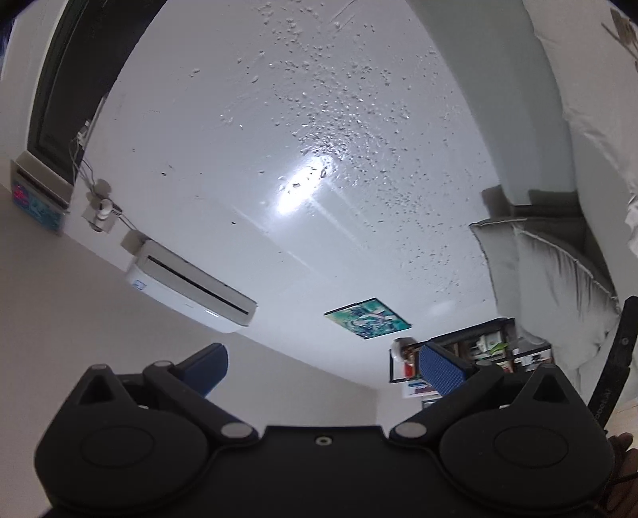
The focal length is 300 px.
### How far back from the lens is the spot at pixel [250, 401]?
224.6cm

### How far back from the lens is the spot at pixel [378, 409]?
351.5cm

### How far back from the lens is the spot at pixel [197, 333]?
195.7cm

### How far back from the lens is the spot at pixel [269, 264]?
148.3cm

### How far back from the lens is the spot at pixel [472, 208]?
104.4cm

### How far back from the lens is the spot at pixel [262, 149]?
91.5cm

